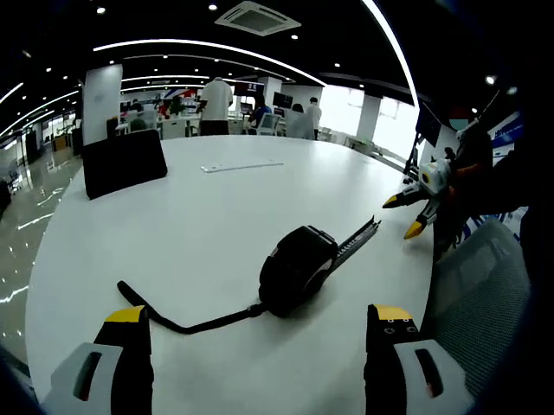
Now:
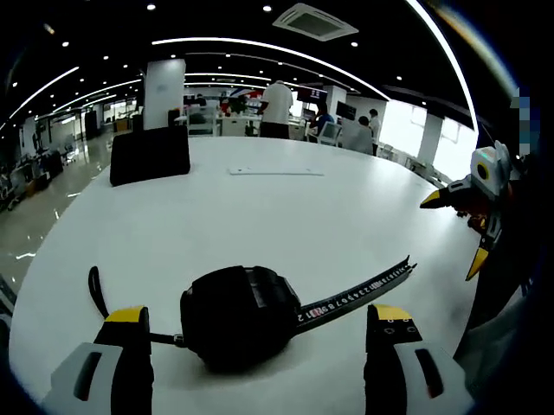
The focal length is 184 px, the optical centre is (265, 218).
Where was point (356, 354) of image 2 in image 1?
[367, 282]
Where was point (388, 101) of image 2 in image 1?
[324, 87]
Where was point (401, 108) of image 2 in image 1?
[337, 92]
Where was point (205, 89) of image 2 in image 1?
[140, 94]
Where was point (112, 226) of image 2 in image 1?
[115, 238]
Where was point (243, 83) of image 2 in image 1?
[177, 83]
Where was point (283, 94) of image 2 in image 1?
[222, 91]
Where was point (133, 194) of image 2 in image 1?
[120, 204]
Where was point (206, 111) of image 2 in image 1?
[144, 117]
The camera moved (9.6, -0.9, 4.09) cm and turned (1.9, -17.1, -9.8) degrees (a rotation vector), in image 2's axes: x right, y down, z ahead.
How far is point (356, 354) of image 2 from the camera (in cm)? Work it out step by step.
Match in image 1: (367, 282)
Lens distortion: too large to triangulate
Depth by eye ≈ 12.8 cm
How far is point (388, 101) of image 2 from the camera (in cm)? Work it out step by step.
Match in image 1: (324, 87)
Lens distortion: too large to triangulate
Depth by eye ≈ 413.8 cm
